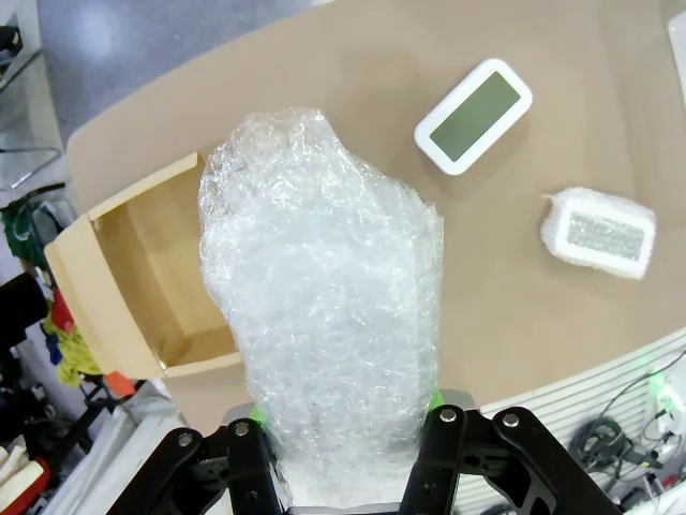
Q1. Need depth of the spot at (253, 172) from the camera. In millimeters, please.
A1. Around 91 millimeters.

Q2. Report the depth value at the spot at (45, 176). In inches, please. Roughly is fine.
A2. Roughly 55 inches from the viewpoint.

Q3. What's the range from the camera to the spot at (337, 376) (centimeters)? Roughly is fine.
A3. I'd say 10 centimeters.

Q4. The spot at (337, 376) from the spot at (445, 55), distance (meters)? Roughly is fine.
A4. Best guess: 0.43 meters.

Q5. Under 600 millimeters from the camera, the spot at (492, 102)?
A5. Yes

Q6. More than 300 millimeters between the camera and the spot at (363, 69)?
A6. Yes

